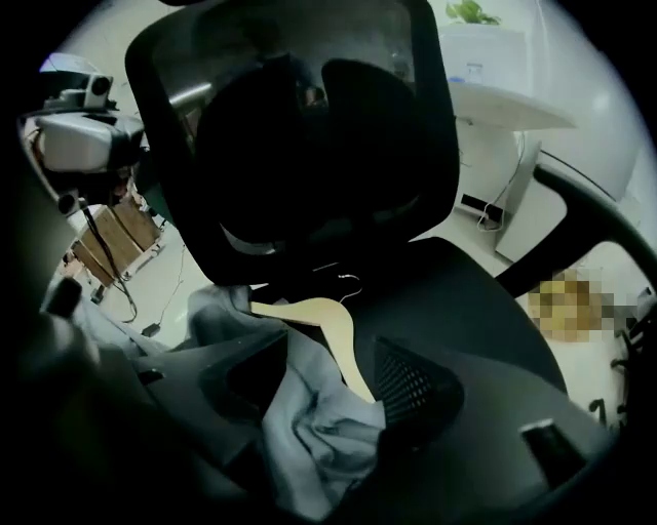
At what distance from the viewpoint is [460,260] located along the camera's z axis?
247 mm

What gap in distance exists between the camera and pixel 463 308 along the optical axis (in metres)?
0.19

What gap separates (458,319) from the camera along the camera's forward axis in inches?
7.39

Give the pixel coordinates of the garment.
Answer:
(307,432)

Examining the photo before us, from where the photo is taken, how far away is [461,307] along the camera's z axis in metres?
0.20
